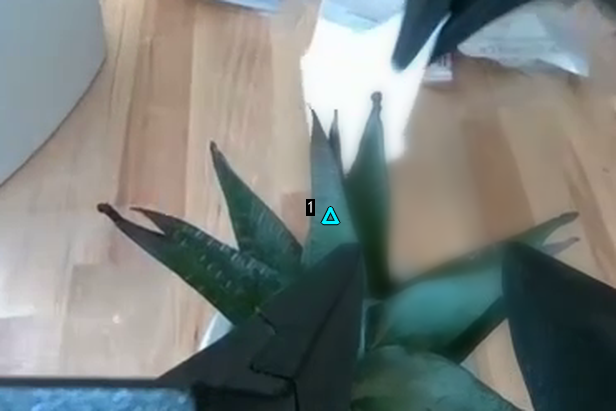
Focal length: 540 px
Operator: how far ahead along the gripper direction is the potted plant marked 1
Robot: 33 millimetres
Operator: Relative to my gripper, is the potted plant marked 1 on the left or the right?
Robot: left
